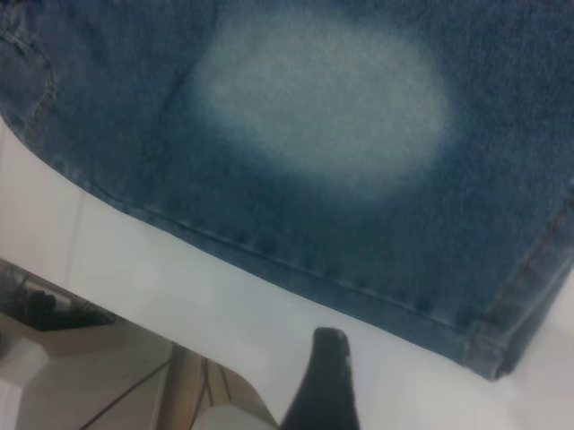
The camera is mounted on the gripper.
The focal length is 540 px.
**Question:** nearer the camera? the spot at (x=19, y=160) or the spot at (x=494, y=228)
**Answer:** spot at (x=494, y=228)

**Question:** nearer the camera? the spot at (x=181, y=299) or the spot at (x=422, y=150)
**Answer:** spot at (x=422, y=150)

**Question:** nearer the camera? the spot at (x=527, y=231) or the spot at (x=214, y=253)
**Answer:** spot at (x=527, y=231)

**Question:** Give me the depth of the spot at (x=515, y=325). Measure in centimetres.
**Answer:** 26.3

